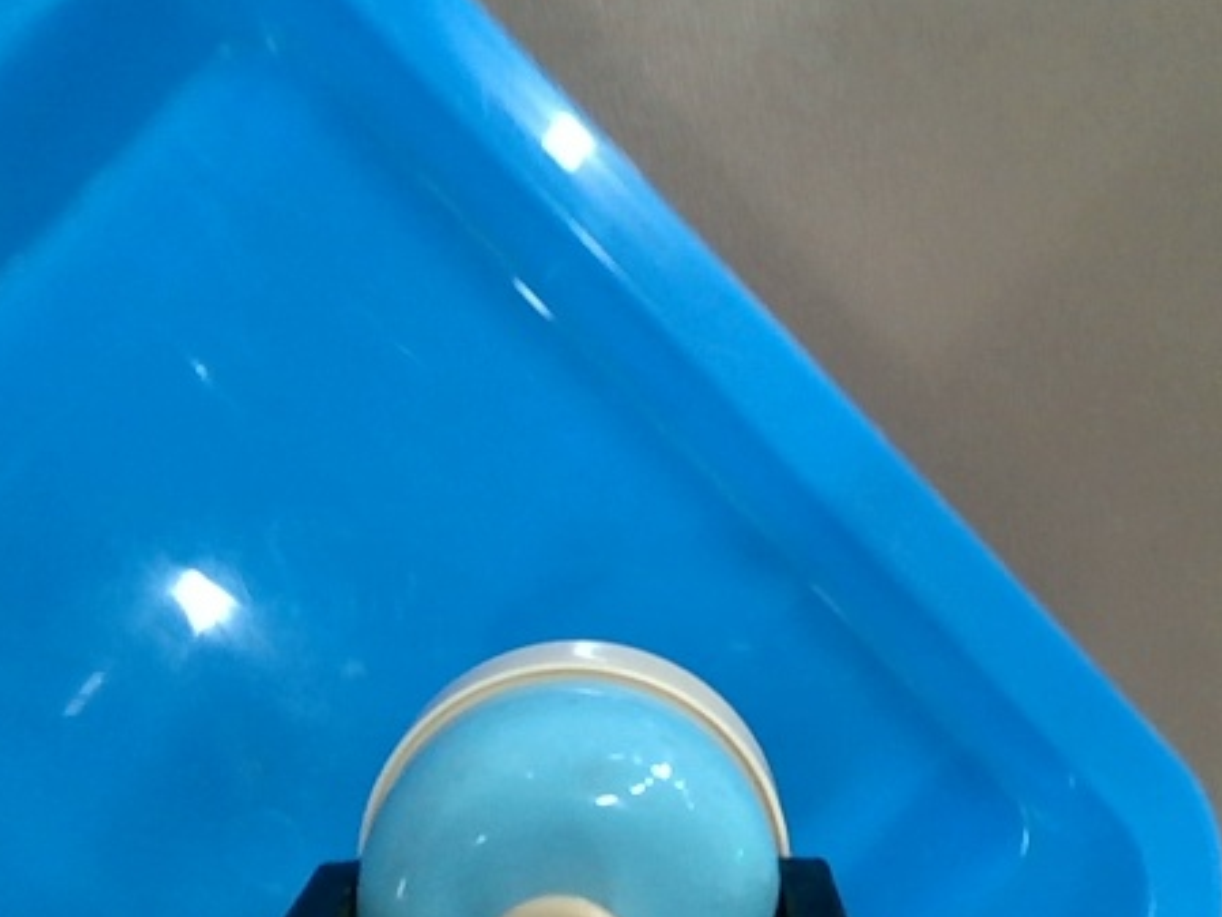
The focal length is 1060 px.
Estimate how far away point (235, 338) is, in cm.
19.4
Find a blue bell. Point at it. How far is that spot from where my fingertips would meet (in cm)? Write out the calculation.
Where the fingertips would meet: pixel (570, 904), depth: about 16.4 cm
Blue bell: pixel (570, 877), depth: about 12.6 cm
Forward = object depth - fingertip depth = 12.6 - 16.4 = -3.8 cm
Right of the fingertips: about 0.2 cm
Down from the fingertips: about -1.7 cm
Total distance = sqrt(forward^2 + right^2 + down^2) = sqrt((-3.8)^2 + 0.2^2 + (-1.7)^2) = 4.2 cm
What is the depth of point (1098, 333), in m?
0.203
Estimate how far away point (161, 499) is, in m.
0.198
